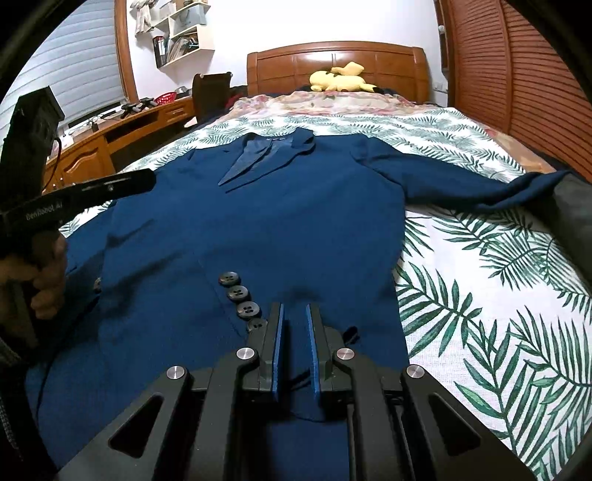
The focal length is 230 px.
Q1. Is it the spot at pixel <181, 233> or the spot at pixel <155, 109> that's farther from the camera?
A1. The spot at pixel <155, 109>

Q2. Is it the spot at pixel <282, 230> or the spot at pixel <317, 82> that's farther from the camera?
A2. The spot at pixel <317, 82>

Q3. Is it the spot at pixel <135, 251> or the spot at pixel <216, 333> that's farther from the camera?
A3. The spot at pixel <135, 251>

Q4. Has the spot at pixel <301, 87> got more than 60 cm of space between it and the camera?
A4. Yep

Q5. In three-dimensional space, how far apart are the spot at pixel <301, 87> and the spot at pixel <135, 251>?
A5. 160.5 cm

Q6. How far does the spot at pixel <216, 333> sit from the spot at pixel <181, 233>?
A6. 12.1 cm

